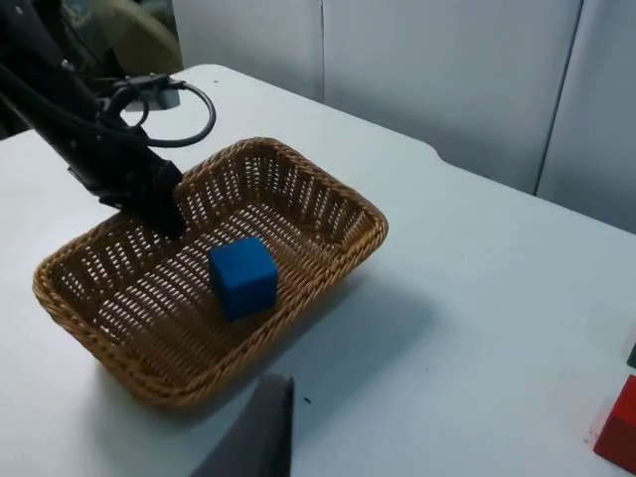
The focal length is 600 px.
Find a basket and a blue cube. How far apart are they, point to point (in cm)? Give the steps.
Basket: at (126, 288), depth ≈ 60.1 cm
Blue cube: at (243, 272), depth ≈ 55.8 cm
Gap across the image ≈ 12.2 cm
Depth gap = 60.1 - 55.8 = 4.3 cm
Straight-line distance = sqrt(gap across the image^2 + depth gap^2) = sqrt(12.2^2 + 4.3^2) = 12.9 cm
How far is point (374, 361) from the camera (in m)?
0.562
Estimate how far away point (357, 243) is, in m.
0.587
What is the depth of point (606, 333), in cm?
59.1
